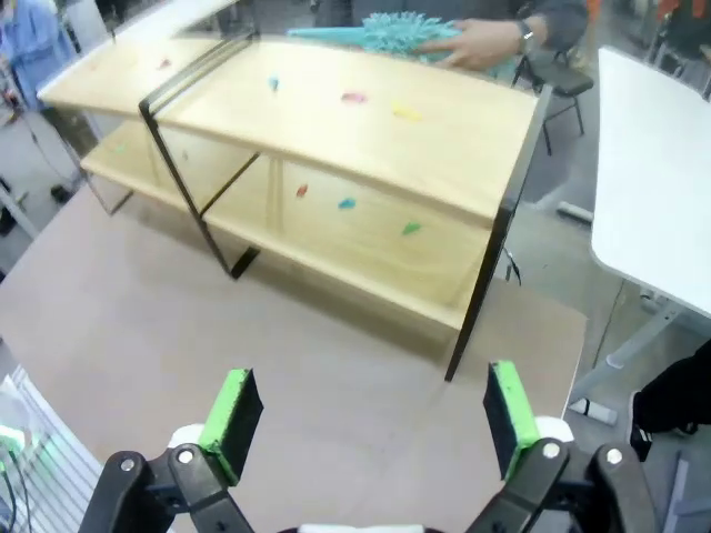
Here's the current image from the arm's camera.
(1) What is the depth value of the spot at x=64, y=265? A rough figure will do.
Solution: The spot at x=64, y=265 sits about 29 inches away.
(2) Say the depth of the spot at x=512, y=409. A rough figure will do.
Solution: Approximately 4 inches.
(3) Looking at this photo, what's the depth of the spot at x=344, y=102? A rough figure will do.
Solution: Estimated at 15 inches.
(4) Please determine how far apart the spot at x=512, y=409 and the spot at x=344, y=102 are. A rough figure will do.
Solution: Straight line: 14 inches.
(5) Depth-wise, the spot at x=558, y=361 or the spot at x=202, y=151: which comes first?
Solution: It looks like the spot at x=558, y=361 is nearer.
(6) The spot at x=338, y=382 closer than 14 inches to the lens? True or false?
Solution: false
